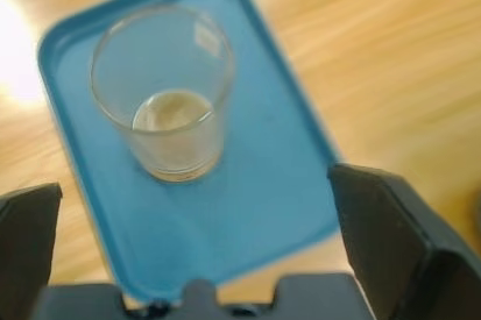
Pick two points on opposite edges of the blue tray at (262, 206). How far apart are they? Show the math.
Actual size ~ 17.1 cm
Edges: (78, 177), (300, 87)
Size in pixels = sqrt((300 - 78)**2 + (177 - 87)**2) = 240 px
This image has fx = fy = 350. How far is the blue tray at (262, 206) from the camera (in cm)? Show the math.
Depth = focal length * actual size / size in pixels = 350 * 17.1 / 240 = 24.9 cm
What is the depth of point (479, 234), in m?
0.222
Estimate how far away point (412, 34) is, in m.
0.256
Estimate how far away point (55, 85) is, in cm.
26.6
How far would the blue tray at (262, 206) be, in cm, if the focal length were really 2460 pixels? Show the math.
Depth = focal length * actual size / size in pixels = 2460 * 17.1 / 240 = 175.3 cm
